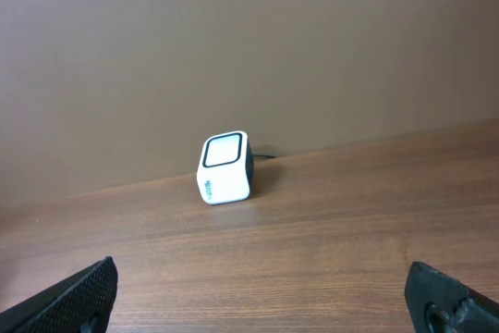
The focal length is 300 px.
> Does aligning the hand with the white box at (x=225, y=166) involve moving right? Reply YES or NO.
NO
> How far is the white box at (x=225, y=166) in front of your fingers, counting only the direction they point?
38.9 cm
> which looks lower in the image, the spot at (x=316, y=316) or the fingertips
the spot at (x=316, y=316)
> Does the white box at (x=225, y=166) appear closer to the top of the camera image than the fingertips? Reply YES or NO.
YES
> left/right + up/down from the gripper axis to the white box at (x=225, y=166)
left 6.5 cm, then down 14.2 cm
